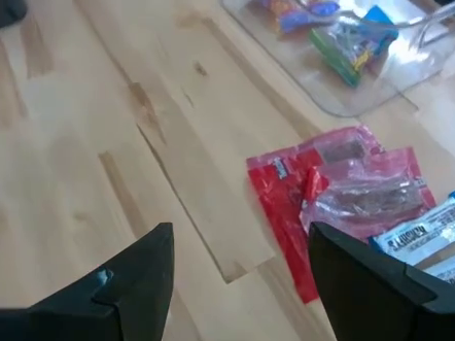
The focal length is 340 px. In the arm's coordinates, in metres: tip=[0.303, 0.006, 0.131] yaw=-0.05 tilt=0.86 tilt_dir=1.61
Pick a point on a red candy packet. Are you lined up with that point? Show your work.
Red candy packet: pixel (368, 194)
Spot straight below the gripper: (254, 307)
Gap right in the image ~ 0.091 m
Gap up in the image ~ 0.081 m
Image right, in the arm's axes = (cos(yaw), sin(yaw)) = (cos(-0.05), sin(-0.05)) = (0.999, -0.050)
Image up, in the arm's axes = (-sin(yaw), cos(yaw)) = (0.050, 0.999)
Move = gap right * image right + gap up * image up = 0.091 * (0.999, -0.050) + 0.081 * (0.050, 0.999) = (0.095, 0.076) m
Goal = tip + move = (0.303, 0.006) + (0.095, 0.076) = (0.398, 0.082) m
Length of the move = sqrt(0.095**2 + 0.076**2) = 0.122 m
Lined up (within 0.02 m)? 0.122 >= 0.02, so no
